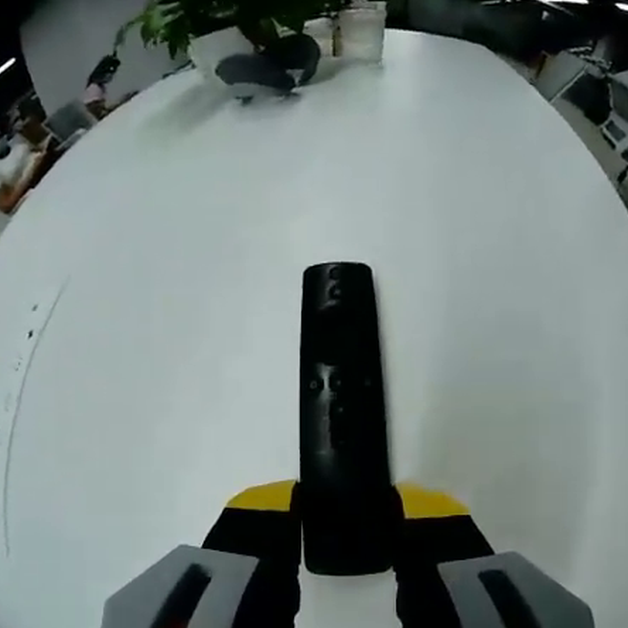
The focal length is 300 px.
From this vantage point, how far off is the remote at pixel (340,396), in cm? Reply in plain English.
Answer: In camera coordinates, the remote at pixel (340,396) has a depth of 12.8 cm.
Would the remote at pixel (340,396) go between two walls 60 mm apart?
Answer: Yes.
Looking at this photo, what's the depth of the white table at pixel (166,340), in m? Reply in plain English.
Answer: The range from the camera to the white table at pixel (166,340) is 0.159 m.
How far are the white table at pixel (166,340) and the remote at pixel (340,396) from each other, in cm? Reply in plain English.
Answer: The actual distance between the white table at pixel (166,340) and the remote at pixel (340,396) is close to 11.6 cm.
